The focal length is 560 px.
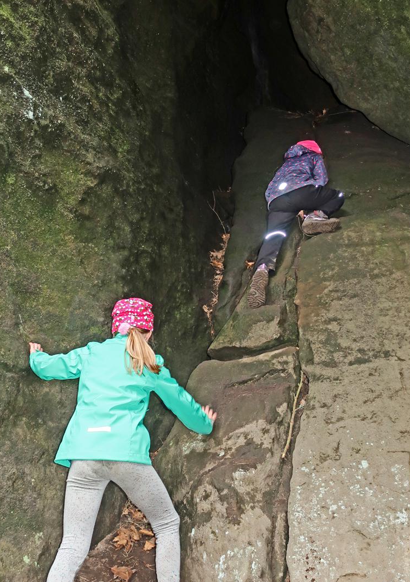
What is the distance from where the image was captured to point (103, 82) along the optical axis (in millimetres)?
5167

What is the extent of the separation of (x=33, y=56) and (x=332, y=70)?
395cm

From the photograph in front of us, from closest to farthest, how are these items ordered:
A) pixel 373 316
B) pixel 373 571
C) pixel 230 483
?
pixel 373 571 → pixel 230 483 → pixel 373 316

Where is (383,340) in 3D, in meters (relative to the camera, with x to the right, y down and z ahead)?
(1.45, 0.40, 4.47)

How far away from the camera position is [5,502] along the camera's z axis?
359 centimetres

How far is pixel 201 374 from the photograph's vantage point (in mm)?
5018

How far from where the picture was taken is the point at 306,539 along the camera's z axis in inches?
138

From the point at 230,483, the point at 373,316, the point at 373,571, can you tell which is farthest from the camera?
the point at 373,316

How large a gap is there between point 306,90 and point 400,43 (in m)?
3.43

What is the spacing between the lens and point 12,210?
4124 millimetres

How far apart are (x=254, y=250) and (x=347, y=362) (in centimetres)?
232

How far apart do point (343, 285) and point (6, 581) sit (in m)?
3.56

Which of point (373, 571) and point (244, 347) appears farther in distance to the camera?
point (244, 347)

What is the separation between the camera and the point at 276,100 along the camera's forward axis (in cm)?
955

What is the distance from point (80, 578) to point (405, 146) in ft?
20.3

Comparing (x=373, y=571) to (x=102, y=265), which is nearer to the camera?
(x=373, y=571)

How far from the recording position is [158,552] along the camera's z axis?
367 centimetres

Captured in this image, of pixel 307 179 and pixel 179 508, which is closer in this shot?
pixel 179 508

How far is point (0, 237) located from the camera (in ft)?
13.1

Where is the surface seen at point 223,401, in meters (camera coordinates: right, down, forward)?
(0.16, 0.93, 4.64)

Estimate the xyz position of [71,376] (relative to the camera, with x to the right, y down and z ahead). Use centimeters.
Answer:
(-97, 62, 404)

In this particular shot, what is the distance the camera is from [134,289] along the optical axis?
16.2 feet

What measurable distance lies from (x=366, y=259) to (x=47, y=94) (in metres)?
3.15
